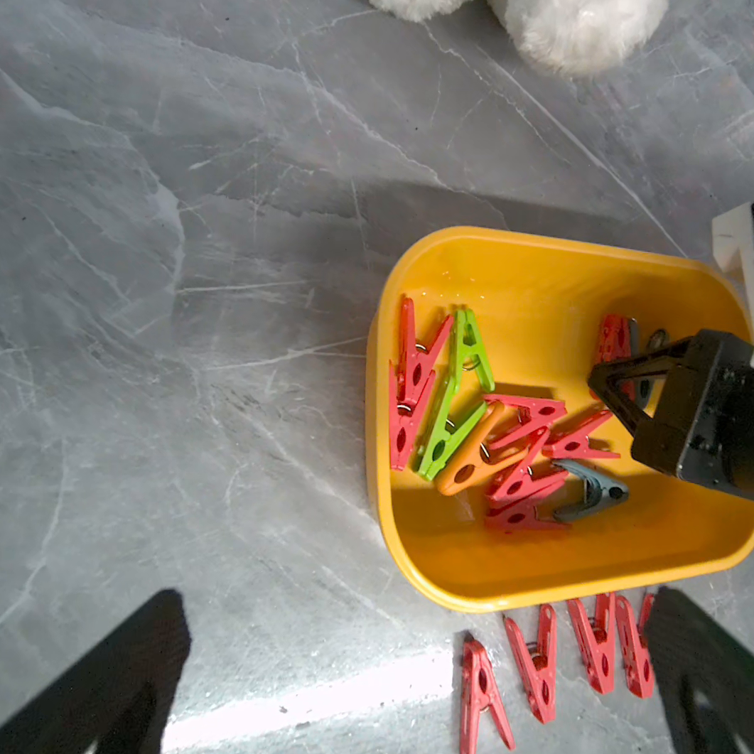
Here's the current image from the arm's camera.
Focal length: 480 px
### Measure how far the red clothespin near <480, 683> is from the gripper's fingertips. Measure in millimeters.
209

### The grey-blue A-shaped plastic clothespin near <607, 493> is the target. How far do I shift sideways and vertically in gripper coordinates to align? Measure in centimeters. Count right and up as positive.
(11.4, -12.6)

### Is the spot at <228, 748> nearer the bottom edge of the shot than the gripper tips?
yes

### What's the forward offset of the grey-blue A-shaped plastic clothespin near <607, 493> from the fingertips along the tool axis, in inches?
6.5

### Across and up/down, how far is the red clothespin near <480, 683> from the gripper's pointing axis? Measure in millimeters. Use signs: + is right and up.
(29, -185)

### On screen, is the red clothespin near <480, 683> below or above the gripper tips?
below

